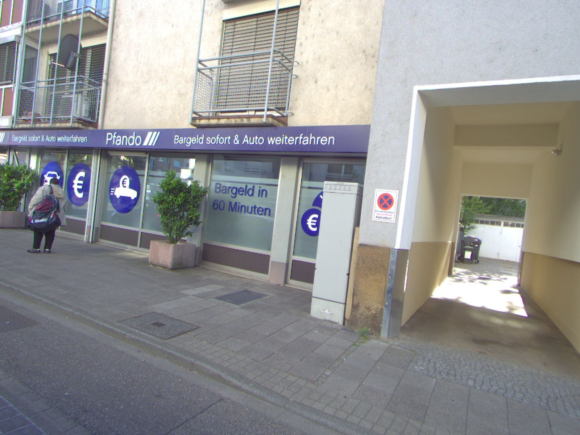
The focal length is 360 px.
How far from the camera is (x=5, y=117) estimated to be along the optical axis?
11.1 meters

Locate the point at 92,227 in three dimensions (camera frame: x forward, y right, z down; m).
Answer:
(9.62, -5.31, 0.26)

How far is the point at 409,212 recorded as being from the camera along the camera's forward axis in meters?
4.60

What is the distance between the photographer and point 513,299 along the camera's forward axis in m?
9.16

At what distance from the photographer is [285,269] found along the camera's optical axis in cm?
687

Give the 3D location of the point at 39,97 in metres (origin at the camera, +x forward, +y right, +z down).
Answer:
(11.15, -7.71, -3.54)

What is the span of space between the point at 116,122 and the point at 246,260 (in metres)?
5.36

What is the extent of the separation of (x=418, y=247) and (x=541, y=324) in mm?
2967

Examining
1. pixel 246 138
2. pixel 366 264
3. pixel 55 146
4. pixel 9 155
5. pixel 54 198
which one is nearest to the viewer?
pixel 366 264

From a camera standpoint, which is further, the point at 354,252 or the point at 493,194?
the point at 493,194

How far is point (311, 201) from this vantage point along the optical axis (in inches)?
267

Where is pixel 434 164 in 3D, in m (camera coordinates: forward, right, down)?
(6.43, 2.58, -0.90)

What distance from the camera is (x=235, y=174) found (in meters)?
8.80

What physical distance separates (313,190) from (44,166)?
9.38 metres

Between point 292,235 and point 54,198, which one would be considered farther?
point 54,198

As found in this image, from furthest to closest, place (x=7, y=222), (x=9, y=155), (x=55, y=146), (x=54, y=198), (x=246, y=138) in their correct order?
1. (x=9, y=155)
2. (x=7, y=222)
3. (x=55, y=146)
4. (x=54, y=198)
5. (x=246, y=138)

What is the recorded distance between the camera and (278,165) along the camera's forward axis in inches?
344

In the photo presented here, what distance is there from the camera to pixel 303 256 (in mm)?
6865

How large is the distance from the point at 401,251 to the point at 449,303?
3.78 meters

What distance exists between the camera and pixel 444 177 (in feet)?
26.9

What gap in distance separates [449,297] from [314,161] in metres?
4.59

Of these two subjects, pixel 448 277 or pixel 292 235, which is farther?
pixel 448 277

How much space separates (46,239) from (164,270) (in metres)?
2.74
